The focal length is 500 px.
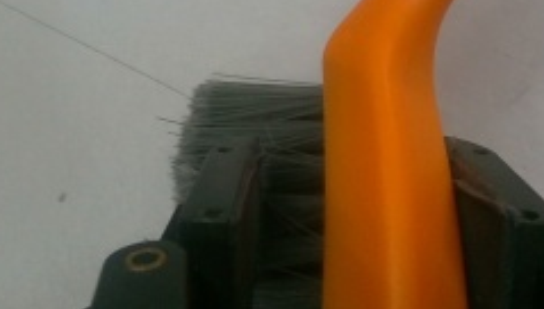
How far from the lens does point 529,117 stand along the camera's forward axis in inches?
5.00

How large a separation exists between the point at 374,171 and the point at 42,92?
143 millimetres

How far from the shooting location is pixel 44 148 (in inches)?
6.77

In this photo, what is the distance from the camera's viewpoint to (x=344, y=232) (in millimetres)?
83

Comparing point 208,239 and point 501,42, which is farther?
point 501,42

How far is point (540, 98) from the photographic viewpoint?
0.13 m

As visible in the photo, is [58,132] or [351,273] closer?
[351,273]

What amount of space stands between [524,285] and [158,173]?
112 millimetres

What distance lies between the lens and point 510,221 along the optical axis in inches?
2.71

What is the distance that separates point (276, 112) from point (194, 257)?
0.07m

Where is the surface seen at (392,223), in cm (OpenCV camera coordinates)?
(2.0, 1.1, 8.0)

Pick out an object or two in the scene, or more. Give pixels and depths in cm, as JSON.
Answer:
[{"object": "orange handle", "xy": [392, 253], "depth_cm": 7.8}]

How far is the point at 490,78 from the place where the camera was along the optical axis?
135 mm

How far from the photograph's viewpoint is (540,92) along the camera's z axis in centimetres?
12.9

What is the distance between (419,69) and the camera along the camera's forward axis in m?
0.10

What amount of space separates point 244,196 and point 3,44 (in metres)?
0.17

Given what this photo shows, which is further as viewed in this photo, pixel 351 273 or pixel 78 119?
pixel 78 119

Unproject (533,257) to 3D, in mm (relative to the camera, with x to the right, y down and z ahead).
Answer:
(37, 15, 68)
